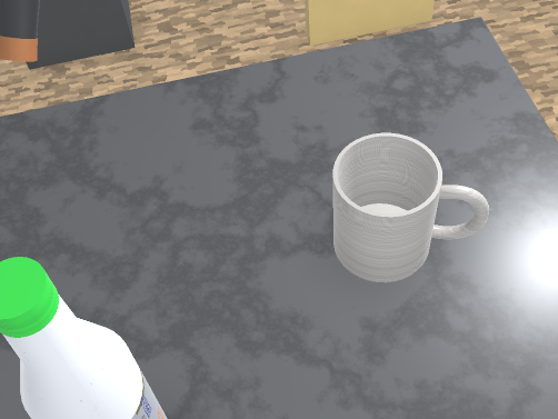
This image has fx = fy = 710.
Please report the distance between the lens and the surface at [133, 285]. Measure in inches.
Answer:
roughly 22.1 inches
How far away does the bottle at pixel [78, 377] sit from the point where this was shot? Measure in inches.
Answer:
roughly 13.2 inches
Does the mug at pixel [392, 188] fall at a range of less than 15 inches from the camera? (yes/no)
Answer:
no
